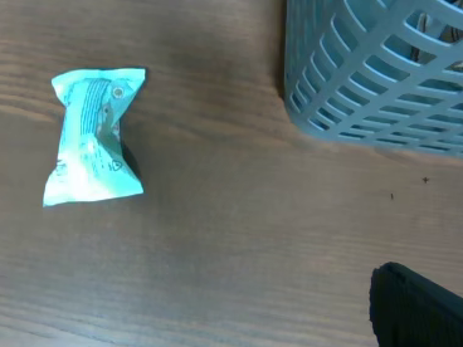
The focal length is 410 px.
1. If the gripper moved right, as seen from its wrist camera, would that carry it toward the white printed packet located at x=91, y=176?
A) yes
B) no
B
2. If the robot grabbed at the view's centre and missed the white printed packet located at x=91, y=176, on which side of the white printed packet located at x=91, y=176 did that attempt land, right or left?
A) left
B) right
B
